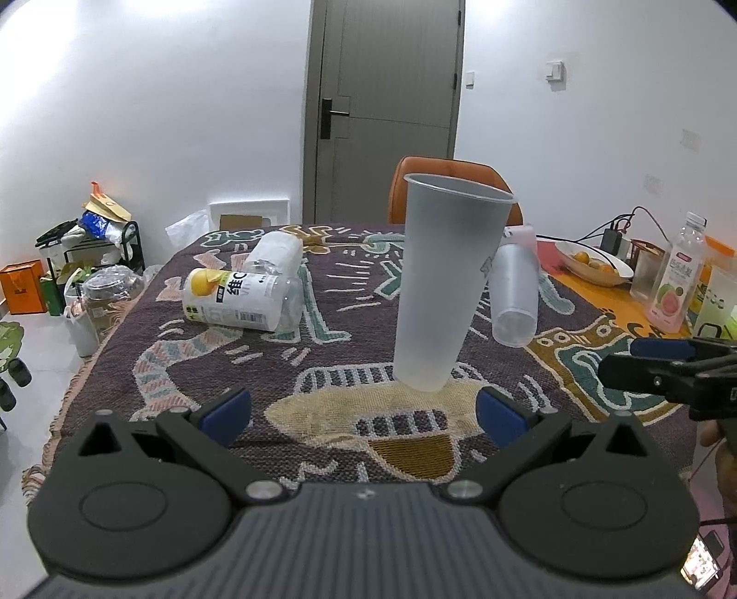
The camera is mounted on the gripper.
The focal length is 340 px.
### Order the cloth at (184, 369) and the tall frosted plastic cup at (447, 280) by distance to the camera: which is closest?
The tall frosted plastic cup.

### Please report the distance between the lens and the labelled plastic bottle at (234, 299). (in centimetres)
33.4cm.

### Report the depth difference of pixel (467, 171) with respect to pixel (392, 353). (in centimetres)
66.3cm.

### I want to know how far pixel (311, 89) is from the camera. (in centimetres)
150.8cm.

